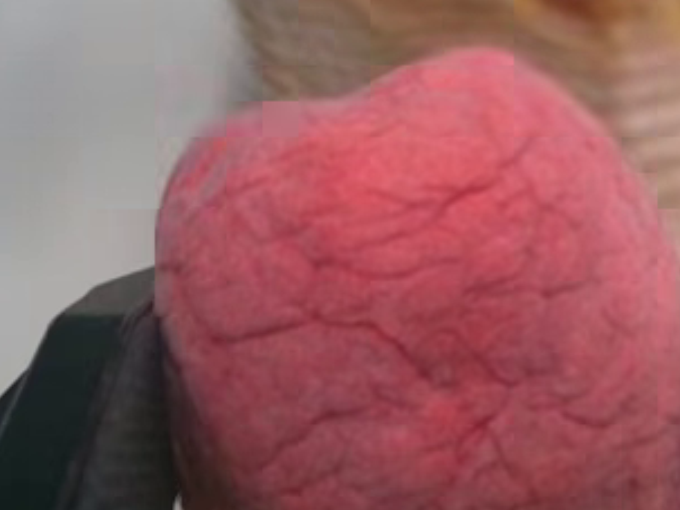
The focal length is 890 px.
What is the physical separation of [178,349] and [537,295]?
0.104 ft

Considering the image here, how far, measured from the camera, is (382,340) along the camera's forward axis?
0.071 meters

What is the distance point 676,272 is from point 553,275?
15 millimetres

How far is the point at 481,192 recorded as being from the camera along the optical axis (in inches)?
2.84

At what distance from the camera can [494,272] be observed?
0.070 metres

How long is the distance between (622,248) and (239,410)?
1.38 inches

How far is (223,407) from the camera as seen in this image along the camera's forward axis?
7.6cm

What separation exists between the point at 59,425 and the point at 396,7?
0.091 m

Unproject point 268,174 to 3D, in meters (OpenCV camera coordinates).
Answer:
(-0.006, -0.007, 0.077)

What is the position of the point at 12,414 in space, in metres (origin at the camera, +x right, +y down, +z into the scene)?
(-0.025, 0.012, 0.067)

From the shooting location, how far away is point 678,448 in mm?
74

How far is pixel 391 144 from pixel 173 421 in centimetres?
3.2

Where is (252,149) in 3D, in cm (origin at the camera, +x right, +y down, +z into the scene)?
(-0.8, -1.0, 8.0)

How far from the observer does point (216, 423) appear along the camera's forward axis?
77 mm

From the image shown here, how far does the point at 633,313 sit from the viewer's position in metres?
0.073

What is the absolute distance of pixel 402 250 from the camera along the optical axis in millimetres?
71

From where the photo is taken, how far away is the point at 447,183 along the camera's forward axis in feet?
0.237

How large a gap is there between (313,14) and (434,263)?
91 mm
